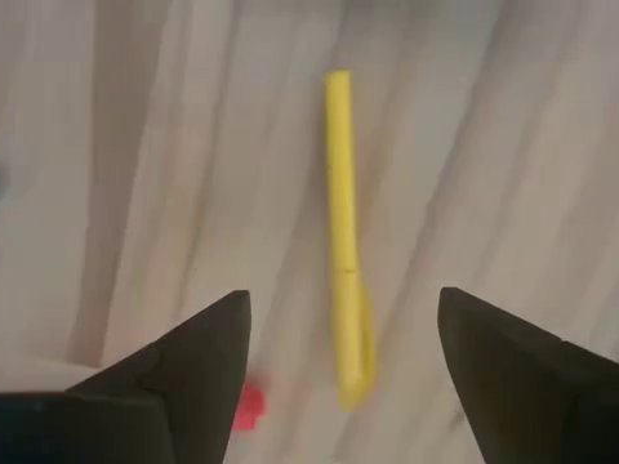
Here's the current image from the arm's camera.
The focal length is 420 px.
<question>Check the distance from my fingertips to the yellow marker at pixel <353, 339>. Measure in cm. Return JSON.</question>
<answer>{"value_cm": 7.0}</answer>
